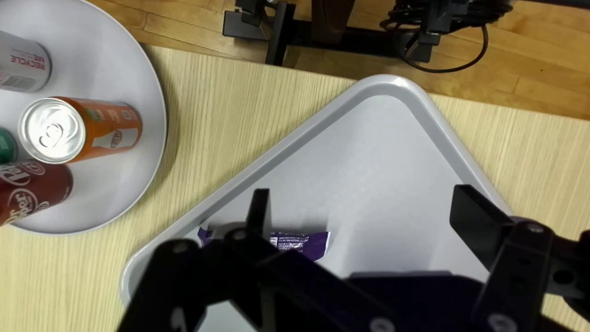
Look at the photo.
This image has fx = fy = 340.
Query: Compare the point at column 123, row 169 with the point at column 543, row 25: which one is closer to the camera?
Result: The point at column 123, row 169
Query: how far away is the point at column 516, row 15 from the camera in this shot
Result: 109.2 centimeters
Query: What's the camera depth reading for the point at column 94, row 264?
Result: 39.8 centimeters
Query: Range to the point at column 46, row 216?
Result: 38.6 centimeters
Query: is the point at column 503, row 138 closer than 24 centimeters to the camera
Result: No
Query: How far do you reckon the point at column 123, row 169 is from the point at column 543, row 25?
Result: 130.6 centimeters
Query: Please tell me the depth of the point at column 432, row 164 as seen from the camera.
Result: 37.8 centimeters
